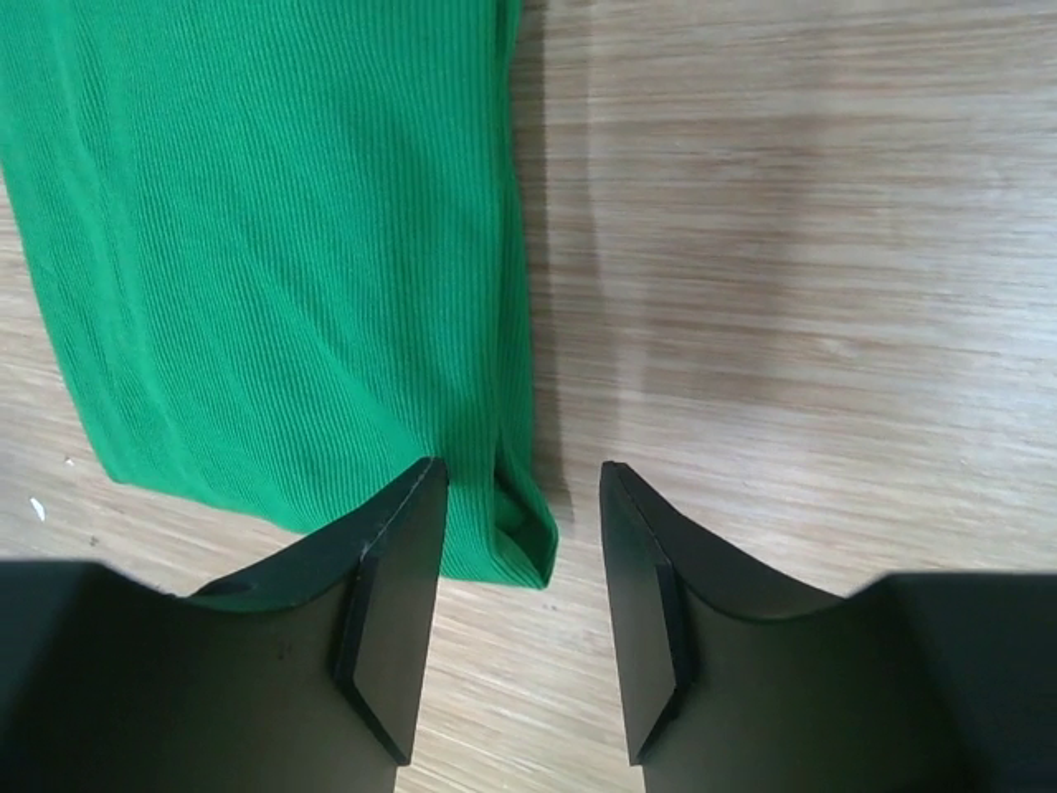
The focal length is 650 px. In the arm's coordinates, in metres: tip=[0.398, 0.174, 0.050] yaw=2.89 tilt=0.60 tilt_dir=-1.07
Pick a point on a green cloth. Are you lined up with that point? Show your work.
Green cloth: pixel (261, 190)
Where the gripper would land if lowered vertically: (576, 409)
Offset right in the picture ≈ -0.070 m
Offset up in the picture ≈ 0.058 m
Picture right, in the arm's axes = (cos(yaw), sin(yaw)) = (cos(2.89), sin(2.89)) = (-0.969, 0.249)
Picture up, in the arm's axes = (-sin(yaw), cos(yaw)) = (-0.249, -0.969)
Move = offset right × picture right + offset up × picture up = -0.070 × (-0.969, 0.249) + 0.058 × (-0.249, -0.969) = (0.053, -0.074) m
Goal = tip + move = (0.398, 0.174) + (0.053, -0.074) = (0.451, 0.100) m
Length of the move = √(0.053² + (-0.074)²) = 0.091 m
Lined up (within 0.02 m)? 0.091 ≥ 0.02, so no
